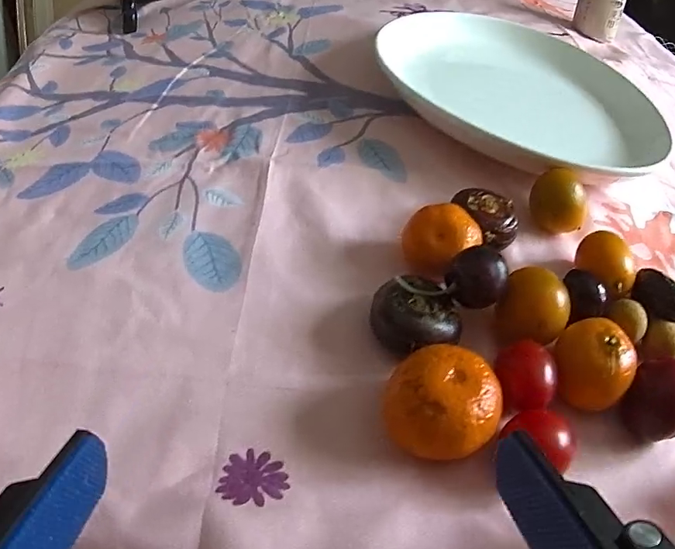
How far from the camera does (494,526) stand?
0.509 ft

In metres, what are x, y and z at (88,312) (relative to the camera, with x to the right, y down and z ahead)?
(-0.120, 0.018, 0.208)

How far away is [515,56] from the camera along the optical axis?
414mm

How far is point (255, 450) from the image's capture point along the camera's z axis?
0.566 ft

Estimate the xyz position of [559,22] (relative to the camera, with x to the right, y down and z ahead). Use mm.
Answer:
(318, -354, 551)

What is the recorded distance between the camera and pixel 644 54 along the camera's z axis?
1.715ft

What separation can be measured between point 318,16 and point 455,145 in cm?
25.1

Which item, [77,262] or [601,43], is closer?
[77,262]

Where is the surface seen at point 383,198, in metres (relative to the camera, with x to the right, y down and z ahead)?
(0.027, -0.044, 0.273)

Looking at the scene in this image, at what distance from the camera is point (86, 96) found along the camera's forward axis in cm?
35.4

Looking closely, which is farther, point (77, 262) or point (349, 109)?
point (349, 109)

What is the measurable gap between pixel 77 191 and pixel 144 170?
0.046 m

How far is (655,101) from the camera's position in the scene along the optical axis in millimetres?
416

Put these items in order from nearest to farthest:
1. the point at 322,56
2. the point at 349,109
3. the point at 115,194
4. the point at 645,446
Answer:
the point at 645,446, the point at 115,194, the point at 349,109, the point at 322,56

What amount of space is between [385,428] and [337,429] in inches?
0.76

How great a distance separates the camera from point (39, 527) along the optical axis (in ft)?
0.224

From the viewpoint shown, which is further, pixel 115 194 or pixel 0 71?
pixel 0 71

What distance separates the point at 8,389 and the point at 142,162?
6.72 inches

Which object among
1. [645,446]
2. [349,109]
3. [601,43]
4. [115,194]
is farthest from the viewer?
[601,43]

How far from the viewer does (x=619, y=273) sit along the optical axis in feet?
0.704

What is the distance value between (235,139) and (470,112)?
17.4cm

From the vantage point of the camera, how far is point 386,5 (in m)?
0.502

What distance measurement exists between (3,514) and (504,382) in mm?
176
